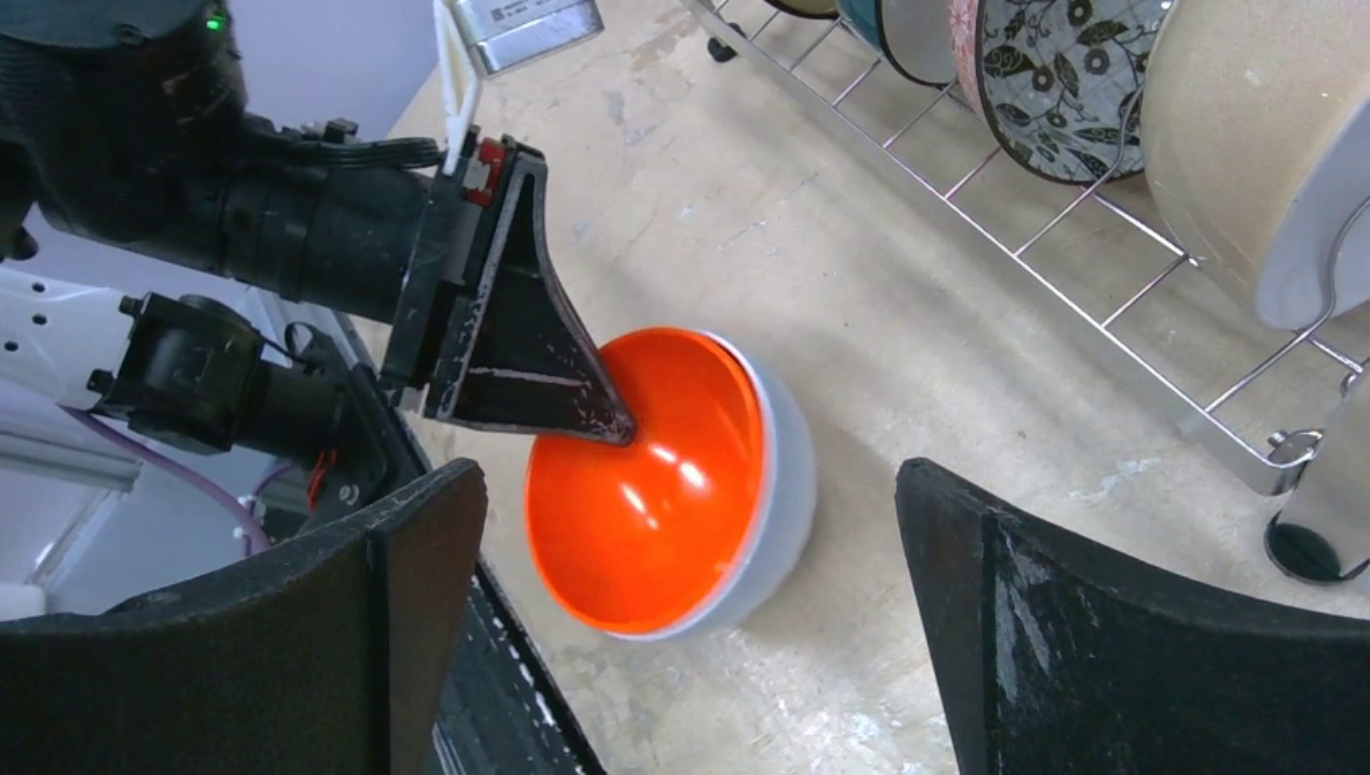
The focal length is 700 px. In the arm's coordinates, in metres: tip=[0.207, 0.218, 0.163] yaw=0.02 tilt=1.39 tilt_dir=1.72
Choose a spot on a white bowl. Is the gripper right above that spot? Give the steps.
White bowl: at (782, 520)
Going straight down, the gripper lands at: (921, 584)
Offset right in the image ≈ -0.022 m
Offset up in the image ≈ 0.012 m
Image right, in the arm's axes = (cos(yaw), sin(yaw)) = (cos(0.02), sin(0.02)) = (1.000, 0.020)
Image up, in the arm's axes = (-sin(yaw), cos(yaw)) = (-0.020, 1.000)
Move = offset right × image right + offset up × image up = -0.022 × (1.000, 0.020) + 0.012 × (-0.020, 1.000) = (-0.022, 0.012) m
Target = tip + move = (0.207, 0.218) + (-0.022, 0.012) = (0.185, 0.230) m
Length of the move = √((-0.022)² + 0.012²) = 0.025 m
Lined up (within 0.02 m)? 0.025 ≥ 0.02, so no
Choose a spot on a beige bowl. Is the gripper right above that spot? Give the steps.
Beige bowl: at (1257, 73)
Going straight down, the gripper lands at: (921, 584)
Offset right in the image ≈ 0.118 m
Offset up in the image ≈ 0.066 m
Image right, in the arm's axes = (cos(yaw), sin(yaw)) = (cos(0.02), sin(0.02)) = (1.000, 0.020)
Image up, in the arm's axes = (-sin(yaw), cos(yaw)) = (-0.020, 1.000)
Move = offset right × image right + offset up × image up = 0.118 × (1.000, 0.020) + 0.066 × (-0.020, 1.000) = (0.117, 0.068) m
Target = tip + move = (0.207, 0.218) + (0.117, 0.068) = (0.324, 0.286) m
Length of the move = √(0.117² + 0.068²) = 0.135 m
Lined up (within 0.02 m)? 0.135 ≥ 0.02, so no
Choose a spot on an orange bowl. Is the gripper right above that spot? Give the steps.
Orange bowl: at (640, 509)
Going straight down, the gripper lands at: (921, 584)
Offset right in the image ≈ -0.100 m
Offset up in the image ≈ 0.035 m
Image right, in the arm's axes = (cos(yaw), sin(yaw)) = (cos(0.02), sin(0.02)) = (1.000, 0.020)
Image up, in the arm's axes = (-sin(yaw), cos(yaw)) = (-0.020, 1.000)
Move = offset right × image right + offset up × image up = -0.100 × (1.000, 0.020) + 0.035 × (-0.020, 1.000) = (-0.101, 0.033) m
Target = tip + move = (0.207, 0.218) + (-0.101, 0.033) = (0.106, 0.251) m
Length of the move = √((-0.101)² + 0.033²) = 0.106 m
Lined up (within 0.02 m)? 0.106 ≥ 0.02, so no
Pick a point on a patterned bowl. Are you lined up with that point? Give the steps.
Patterned bowl: at (1054, 55)
Going straight down, the gripper lands at: (921, 584)
Offset right in the image ≈ 0.090 m
Offset up in the image ≈ 0.161 m
Image right, in the arm's axes = (cos(yaw), sin(yaw)) = (cos(0.02), sin(0.02)) = (1.000, 0.020)
Image up, in the arm's axes = (-sin(yaw), cos(yaw)) = (-0.020, 1.000)
Move = offset right × image right + offset up × image up = 0.090 × (1.000, 0.020) + 0.161 × (-0.020, 1.000) = (0.087, 0.163) m
Target = tip + move = (0.207, 0.218) + (0.087, 0.163) = (0.294, 0.381) m
Length of the move = √(0.087² + 0.163²) = 0.185 m
Lined up (within 0.02 m)? 0.185 ≥ 0.02, so no
